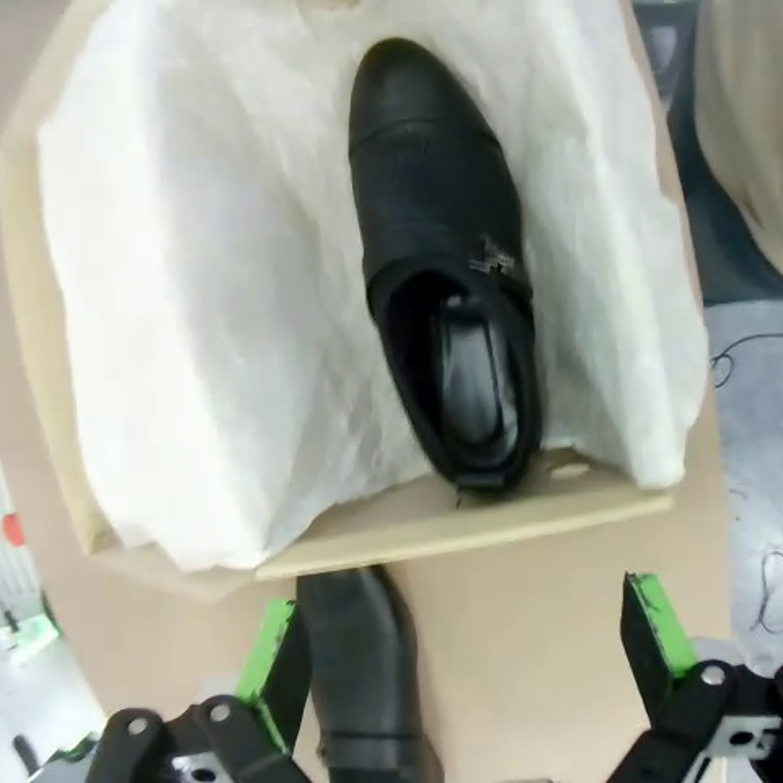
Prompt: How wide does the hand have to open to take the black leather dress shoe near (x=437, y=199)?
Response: 7.9 cm

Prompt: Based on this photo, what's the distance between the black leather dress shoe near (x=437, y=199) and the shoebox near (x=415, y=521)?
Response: 16.4 cm

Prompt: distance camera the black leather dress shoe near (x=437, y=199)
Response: 28.4 cm

